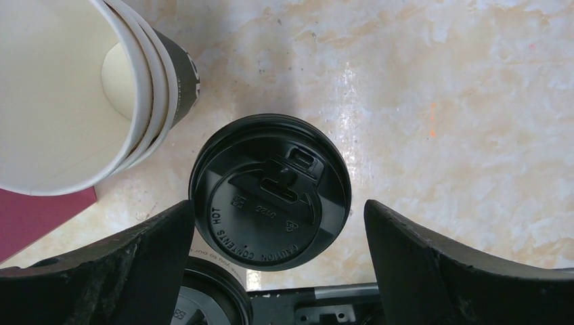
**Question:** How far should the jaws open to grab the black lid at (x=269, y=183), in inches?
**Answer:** 3.3 in.

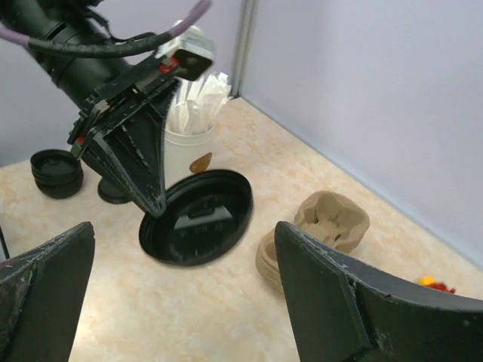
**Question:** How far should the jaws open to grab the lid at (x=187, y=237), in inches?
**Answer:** 3.5 in.

